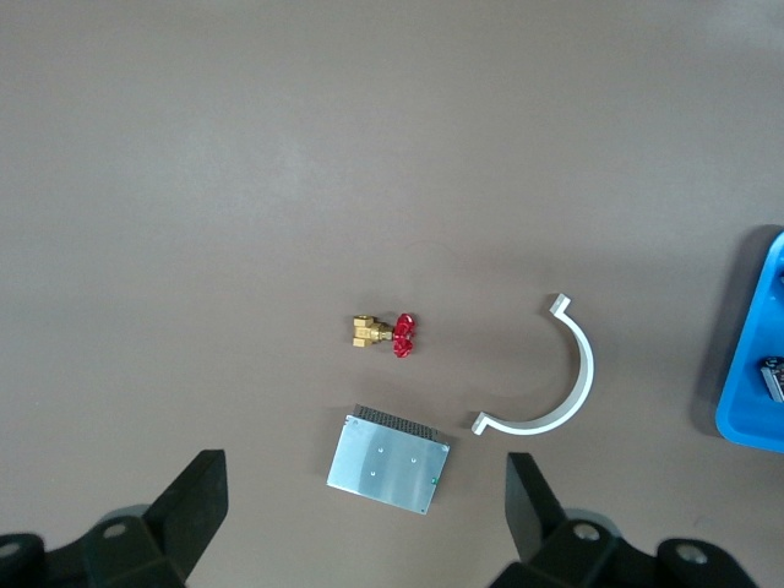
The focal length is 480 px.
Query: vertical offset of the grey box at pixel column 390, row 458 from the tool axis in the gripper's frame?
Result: Down 0.167 meters
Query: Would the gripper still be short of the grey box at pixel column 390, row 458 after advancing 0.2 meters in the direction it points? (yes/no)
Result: Yes
